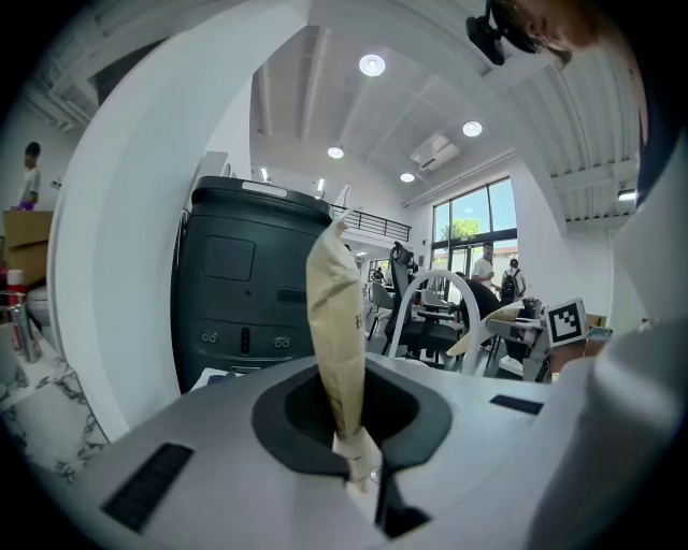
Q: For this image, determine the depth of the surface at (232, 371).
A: From the viewpoint of this photo, the surface at (232, 371) is 40.5 centimetres away.
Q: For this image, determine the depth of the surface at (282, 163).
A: From the viewpoint of this photo, the surface at (282, 163) is 462.0 centimetres away.
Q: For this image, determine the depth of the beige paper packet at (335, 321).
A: From the viewpoint of this photo, the beige paper packet at (335, 321) is 7.3 centimetres away.
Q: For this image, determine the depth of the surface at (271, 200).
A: From the viewpoint of this photo, the surface at (271, 200) is 42.1 centimetres away.
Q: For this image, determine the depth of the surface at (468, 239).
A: From the viewpoint of this photo, the surface at (468, 239) is 450.0 centimetres away.
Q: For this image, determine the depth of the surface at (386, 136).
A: From the viewpoint of this photo, the surface at (386, 136) is 394.3 centimetres away.
